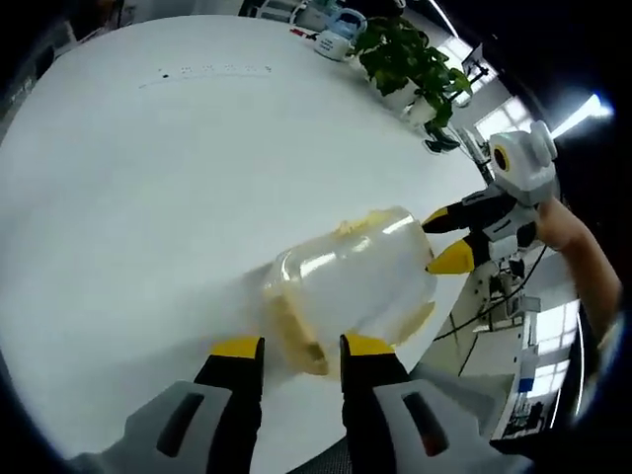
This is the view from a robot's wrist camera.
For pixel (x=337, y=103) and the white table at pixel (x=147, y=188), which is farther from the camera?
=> pixel (x=337, y=103)
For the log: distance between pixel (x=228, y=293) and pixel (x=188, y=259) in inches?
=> about 1.9 in
